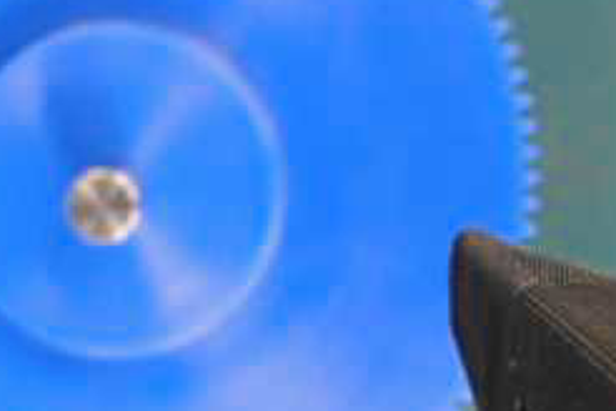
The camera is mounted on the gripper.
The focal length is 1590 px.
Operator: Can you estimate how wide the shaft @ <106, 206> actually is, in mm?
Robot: ~12 millimetres
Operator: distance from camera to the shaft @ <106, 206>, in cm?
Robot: ~26.3 centimetres
